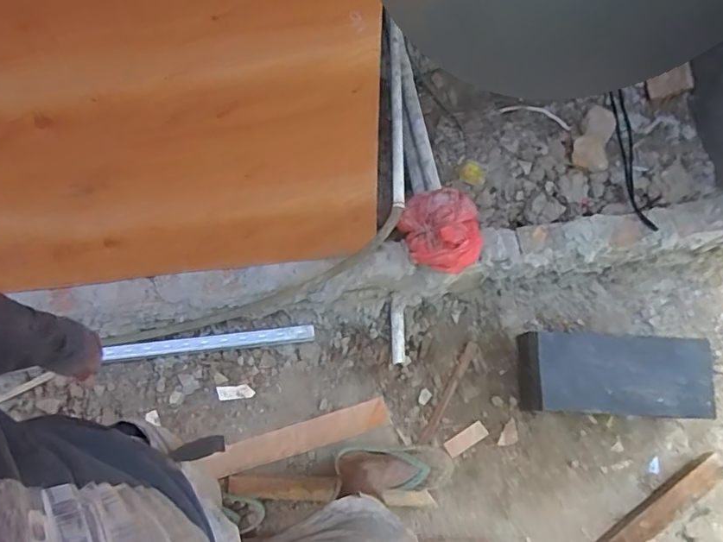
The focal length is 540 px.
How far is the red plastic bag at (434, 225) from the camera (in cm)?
120.8
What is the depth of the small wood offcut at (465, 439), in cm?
140.9
